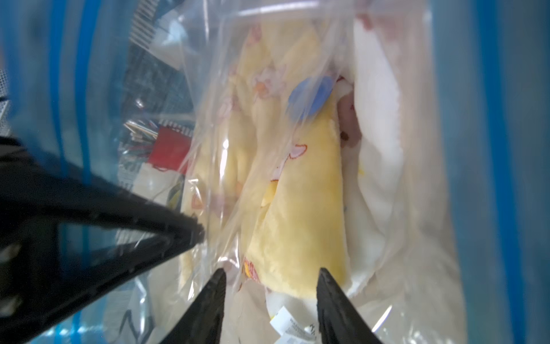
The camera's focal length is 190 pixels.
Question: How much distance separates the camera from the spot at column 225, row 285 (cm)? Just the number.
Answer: 9.1

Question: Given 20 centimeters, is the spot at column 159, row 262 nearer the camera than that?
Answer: Yes.

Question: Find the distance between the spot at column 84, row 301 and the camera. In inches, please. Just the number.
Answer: 3.5

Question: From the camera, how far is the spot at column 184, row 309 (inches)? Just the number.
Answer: 14.2

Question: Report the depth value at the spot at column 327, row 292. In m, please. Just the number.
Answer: 0.078

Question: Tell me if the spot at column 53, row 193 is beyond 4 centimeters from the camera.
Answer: Yes.

